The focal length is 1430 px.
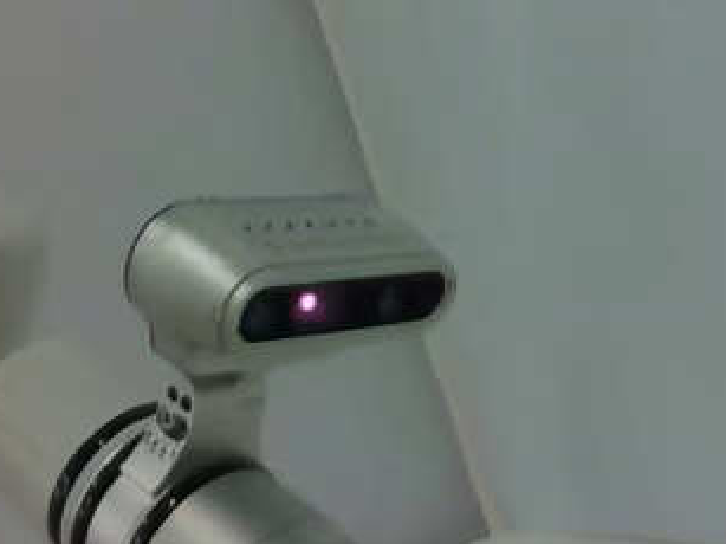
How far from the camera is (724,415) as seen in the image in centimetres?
77.1

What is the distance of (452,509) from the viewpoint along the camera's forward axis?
1.01m

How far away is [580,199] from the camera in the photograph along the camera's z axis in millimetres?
829

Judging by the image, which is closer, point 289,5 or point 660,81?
point 660,81

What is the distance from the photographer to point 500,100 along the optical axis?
2.852ft

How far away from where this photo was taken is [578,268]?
84.7cm

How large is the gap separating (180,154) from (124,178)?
0.137 feet

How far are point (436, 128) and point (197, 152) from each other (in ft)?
0.52

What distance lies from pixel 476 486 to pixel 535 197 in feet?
0.81

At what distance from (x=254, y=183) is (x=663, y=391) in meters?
0.31

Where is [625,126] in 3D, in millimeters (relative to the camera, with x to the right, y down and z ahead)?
(144, -80, 781)

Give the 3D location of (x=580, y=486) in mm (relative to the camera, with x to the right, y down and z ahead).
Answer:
(138, 135, 901)

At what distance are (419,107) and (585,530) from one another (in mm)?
295

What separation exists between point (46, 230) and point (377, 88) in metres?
0.24

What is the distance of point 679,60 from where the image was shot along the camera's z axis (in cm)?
73.6

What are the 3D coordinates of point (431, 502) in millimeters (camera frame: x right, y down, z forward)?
(48, 162, 1003)

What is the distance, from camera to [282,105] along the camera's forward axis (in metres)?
0.97

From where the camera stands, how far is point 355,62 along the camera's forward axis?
0.99 m

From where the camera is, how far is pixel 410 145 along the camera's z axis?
3.157ft
